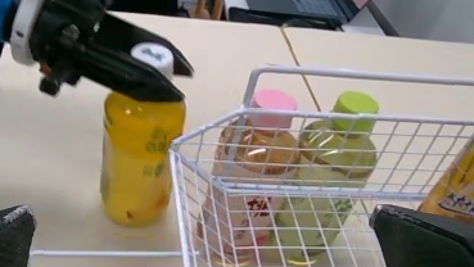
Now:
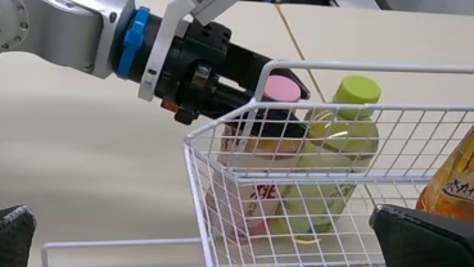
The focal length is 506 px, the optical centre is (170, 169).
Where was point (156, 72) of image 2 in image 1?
moved
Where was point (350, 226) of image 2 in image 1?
[343, 245]
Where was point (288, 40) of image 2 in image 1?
[291, 60]
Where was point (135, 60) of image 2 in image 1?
moved
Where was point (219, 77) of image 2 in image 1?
moved
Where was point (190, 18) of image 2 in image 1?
moved
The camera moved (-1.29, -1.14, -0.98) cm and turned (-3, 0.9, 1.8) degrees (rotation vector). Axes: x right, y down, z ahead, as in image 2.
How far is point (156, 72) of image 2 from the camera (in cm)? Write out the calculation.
Match in image 1: it moved, so can't triangulate
Depth ≈ 34.8 cm
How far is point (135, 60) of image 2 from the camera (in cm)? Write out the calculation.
Match in image 1: it moved, so can't triangulate
Depth ≈ 36.1 cm
